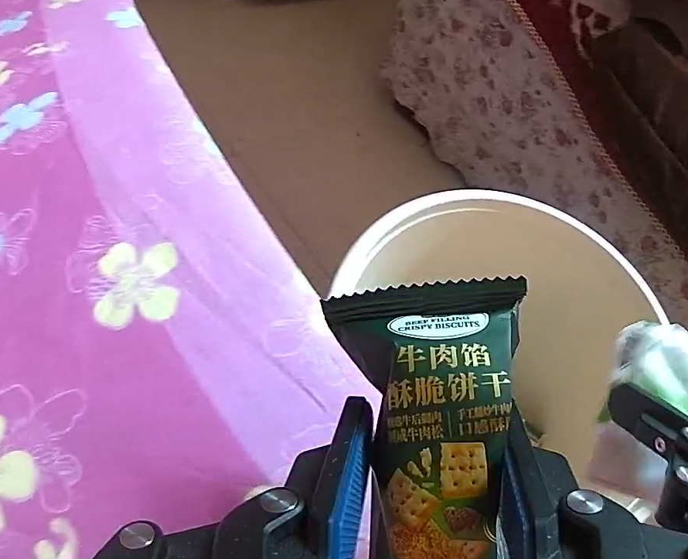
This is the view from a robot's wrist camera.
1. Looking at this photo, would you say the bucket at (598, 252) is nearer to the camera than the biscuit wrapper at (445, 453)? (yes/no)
no
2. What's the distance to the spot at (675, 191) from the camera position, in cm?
roughly 41.9 cm
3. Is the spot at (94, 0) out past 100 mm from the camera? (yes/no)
yes
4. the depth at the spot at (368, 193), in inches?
roughly 32.4 in
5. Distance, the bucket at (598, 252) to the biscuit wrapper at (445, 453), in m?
roughly 0.310 m
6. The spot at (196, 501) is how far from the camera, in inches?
roughly 5.3 in
